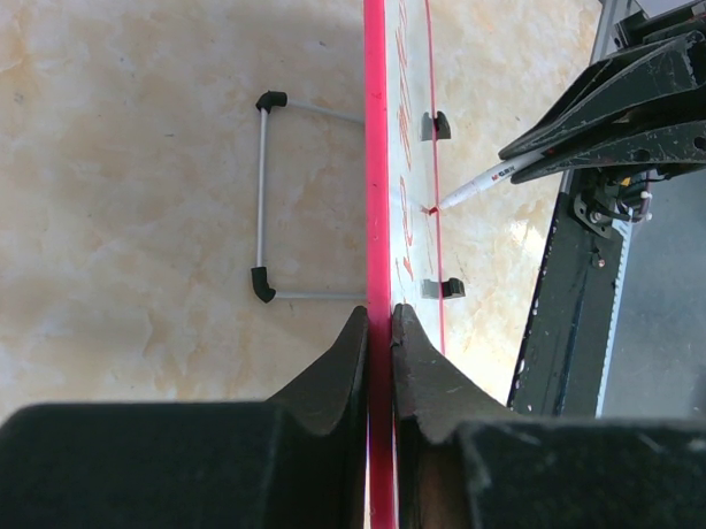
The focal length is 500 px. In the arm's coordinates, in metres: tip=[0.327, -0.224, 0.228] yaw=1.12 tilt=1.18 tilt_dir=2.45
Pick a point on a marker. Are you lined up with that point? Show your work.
Marker: at (501, 171)
Going straight down, the gripper lands at: (219, 351)
Gap right in the image ≈ 0.128 m
Gap up in the image ≈ 0.105 m
Image right, in the arm's axes = (cos(yaw), sin(yaw)) = (cos(1.12), sin(1.12)) = (0.436, 0.900)
Image up, in the arm's axes = (-sin(yaw), cos(yaw)) = (-0.900, 0.436)
Move = gap right · image right + gap up · image up = 0.128 · (0.436, 0.900) + 0.105 · (-0.900, 0.436) = (-0.039, 0.161) m
New position = tip + move = (0.327, -0.224) + (-0.039, 0.161) = (0.288, -0.063) m
Length of the move = √((-0.039)² + 0.161²) = 0.166 m
Lined up (within 0.02 m)? 0.166 ≥ 0.02, so no
